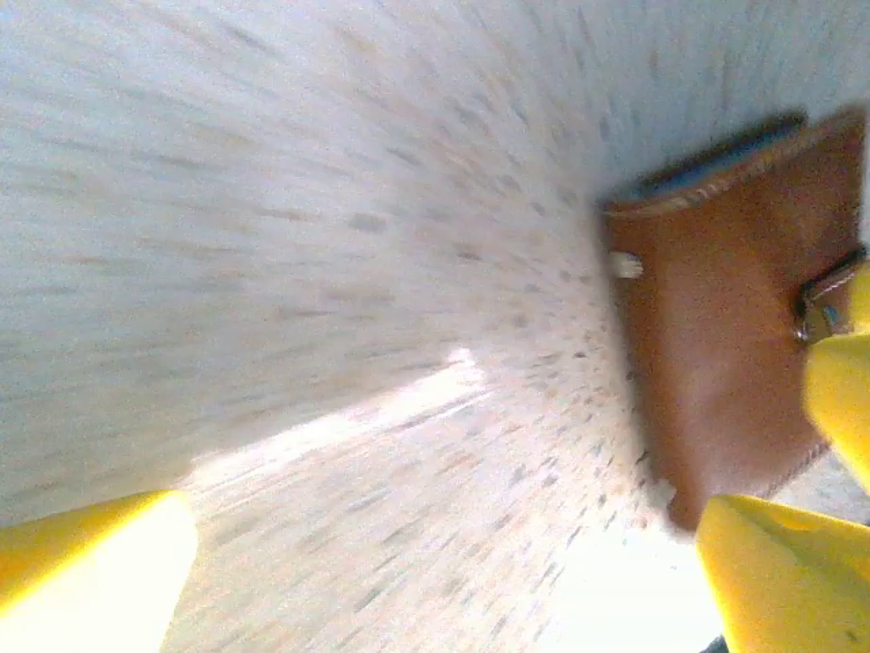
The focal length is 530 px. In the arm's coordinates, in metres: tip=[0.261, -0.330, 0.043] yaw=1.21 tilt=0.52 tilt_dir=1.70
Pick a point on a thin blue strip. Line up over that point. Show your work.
Thin blue strip: pixel (717, 163)
Going straight down, the gripper lands at: (375, 441)
Error right in the picture: about 0.095 m
Error up in the picture: about 0.065 m
Picture right, in the arm's axes = (cos(yaw), sin(yaw)) = (cos(1.21), sin(1.21)) = (0.353, 0.936)
Picture up, in the arm's axes = (-sin(yaw), cos(yaw)) = (-0.936, 0.353)
Move = error right * picture right + error up * picture up = 0.095 * (0.353, 0.936) + 0.065 * (-0.936, 0.353) = (-0.027, 0.112) m
Goal = tip + move = (0.261, -0.330) + (-0.027, 0.112) = (0.234, -0.218) m
Length of the move = sqrt((-0.027)^2 + 0.112^2) = 0.115 m
Lined up to begin with (within 0.02 m)? 0.115 >= 0.02, so no
